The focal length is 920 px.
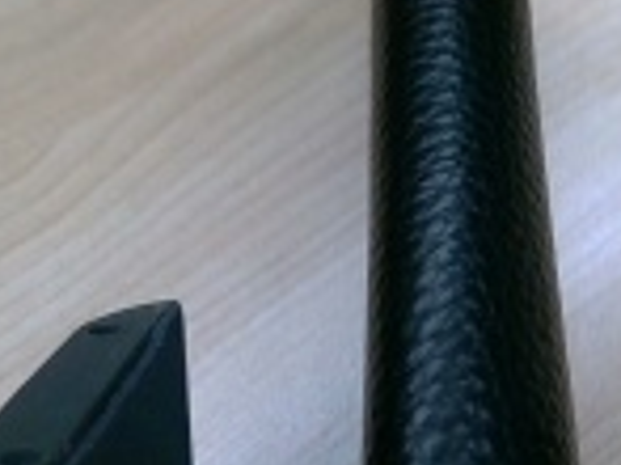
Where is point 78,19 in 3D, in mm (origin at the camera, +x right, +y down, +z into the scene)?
(-63, -58, 264)

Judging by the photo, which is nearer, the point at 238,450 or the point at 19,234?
the point at 238,450

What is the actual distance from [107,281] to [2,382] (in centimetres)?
3.2

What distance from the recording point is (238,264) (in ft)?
0.692

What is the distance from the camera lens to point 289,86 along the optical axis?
23.8 cm

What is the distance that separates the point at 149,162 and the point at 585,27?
114mm

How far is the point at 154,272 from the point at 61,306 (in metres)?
0.022

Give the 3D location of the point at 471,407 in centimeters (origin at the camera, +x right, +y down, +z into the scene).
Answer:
(1.5, 1.6, 8.2)

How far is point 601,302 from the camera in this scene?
19.0 cm

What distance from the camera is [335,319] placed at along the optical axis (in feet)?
0.652

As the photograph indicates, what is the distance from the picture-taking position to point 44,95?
0.251m

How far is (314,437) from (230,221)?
0.058 metres

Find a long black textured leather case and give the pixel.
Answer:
[458, 331]

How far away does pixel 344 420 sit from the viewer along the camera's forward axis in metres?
0.185

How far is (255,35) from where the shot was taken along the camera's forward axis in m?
0.250

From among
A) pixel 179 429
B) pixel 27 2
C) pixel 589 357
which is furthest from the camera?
pixel 27 2

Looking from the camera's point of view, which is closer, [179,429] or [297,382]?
[179,429]

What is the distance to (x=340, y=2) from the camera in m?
0.252
